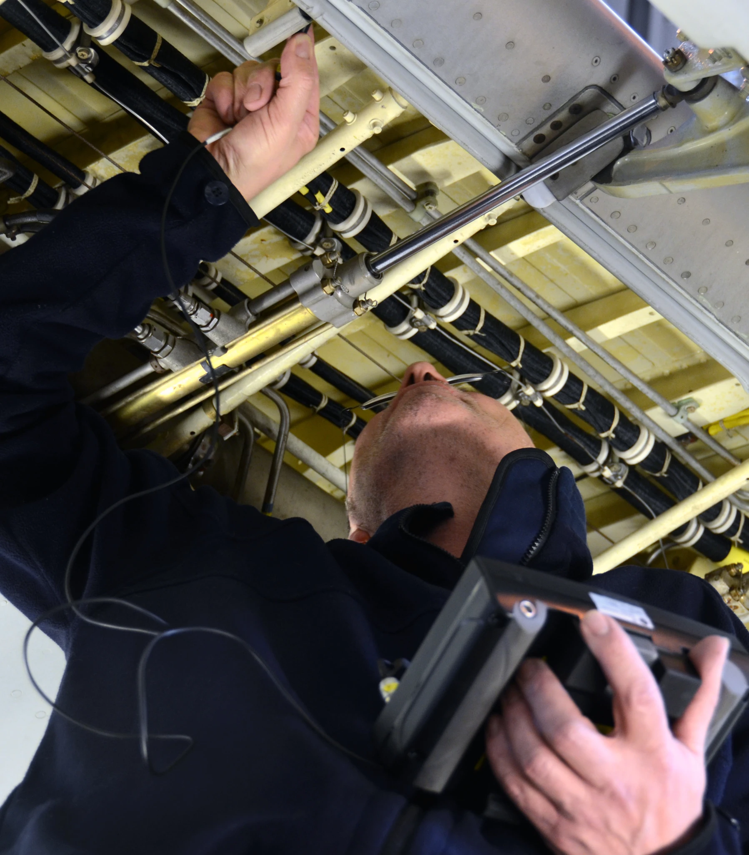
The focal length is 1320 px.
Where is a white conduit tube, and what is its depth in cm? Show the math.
Location: (542, 303)
Endpoints: (351, 156), (737, 464)
Apparent size = √((737 − 351)² + (464 − 156)²) = 494 px
Physical size ≈ 56.4 cm
Distance from the camera = focal length × physical size ÷ apparent size = 1320 × 56.4 ÷ 494 = 150.7 cm
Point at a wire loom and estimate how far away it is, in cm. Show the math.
Location: (501, 387)
Endpoints: (279, 206), (720, 558)
Apparent size = √((720 − 279)² + (558 − 206)²) = 564 px
Physical size ≈ 70.4 cm
Distance from the camera = focal length × physical size ÷ apparent size = 1320 × 70.4 ÷ 564 = 164.8 cm
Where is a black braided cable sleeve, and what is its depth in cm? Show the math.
Location: (530, 354)
Endpoints: (308, 183), (745, 535)
Apparent size = √((745 − 308)² + (535 − 183)²) = 561 px
Physical size ≈ 65.7 cm
Distance from the camera = focal length × physical size ÷ apparent size = 1320 × 65.7 ÷ 561 = 154.6 cm
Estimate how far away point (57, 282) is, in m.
1.108
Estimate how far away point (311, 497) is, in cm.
173.8
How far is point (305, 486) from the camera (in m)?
1.734
